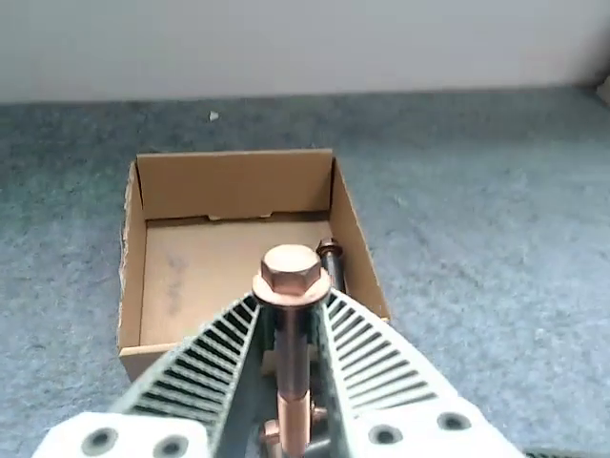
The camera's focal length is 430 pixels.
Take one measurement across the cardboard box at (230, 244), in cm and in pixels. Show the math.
Real size ≈ 15.9 cm
Opposite edges: (120, 271), (355, 214)
Apparent size = √((355 − 120)² + (271 − 214)²) = 242 px
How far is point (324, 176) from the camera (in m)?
0.348
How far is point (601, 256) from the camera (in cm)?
37.7
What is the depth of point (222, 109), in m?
0.446
